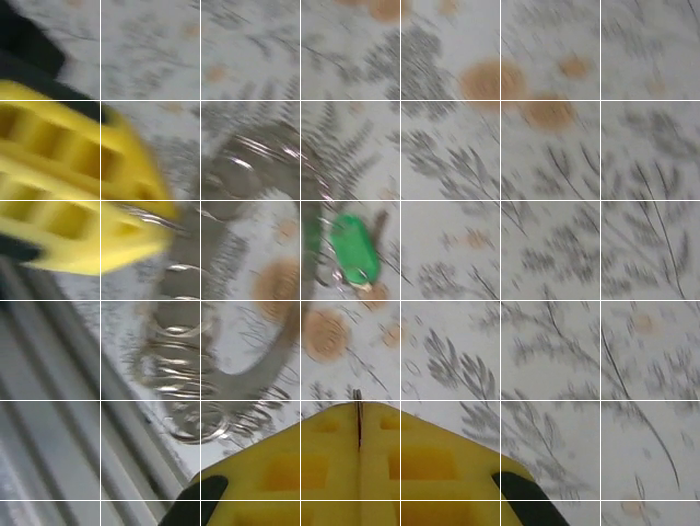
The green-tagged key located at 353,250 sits 26.4 cm from the camera.
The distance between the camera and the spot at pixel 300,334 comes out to 26.0 cm.
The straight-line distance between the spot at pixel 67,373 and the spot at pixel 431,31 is 35.0 cm.
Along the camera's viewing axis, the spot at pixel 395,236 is 26.6 cm out.
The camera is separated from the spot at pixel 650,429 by 20.8 cm.
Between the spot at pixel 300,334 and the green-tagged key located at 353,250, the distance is 6.0 cm.
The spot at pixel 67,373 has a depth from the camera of 28.7 cm.
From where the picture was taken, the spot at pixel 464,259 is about 25.3 cm away.
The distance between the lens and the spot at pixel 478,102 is 28.3 cm.
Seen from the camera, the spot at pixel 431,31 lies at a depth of 30.9 cm.
